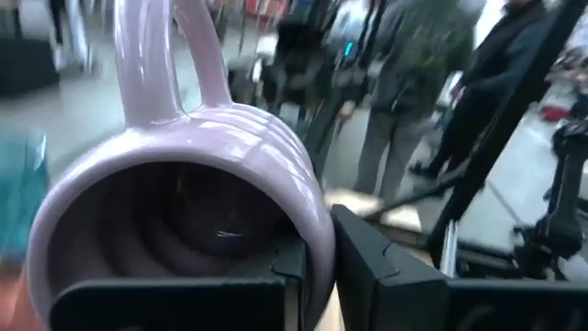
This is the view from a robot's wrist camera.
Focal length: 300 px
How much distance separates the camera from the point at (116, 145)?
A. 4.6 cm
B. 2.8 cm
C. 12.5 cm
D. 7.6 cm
D.
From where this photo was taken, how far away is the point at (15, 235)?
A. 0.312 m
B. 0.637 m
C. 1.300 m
A.
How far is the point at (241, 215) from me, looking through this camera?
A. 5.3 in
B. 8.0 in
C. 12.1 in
A.
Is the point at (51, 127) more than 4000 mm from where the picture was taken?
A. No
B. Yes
A.
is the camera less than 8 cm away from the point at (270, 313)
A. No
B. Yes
B.
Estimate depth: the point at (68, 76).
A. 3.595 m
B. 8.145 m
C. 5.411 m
A.
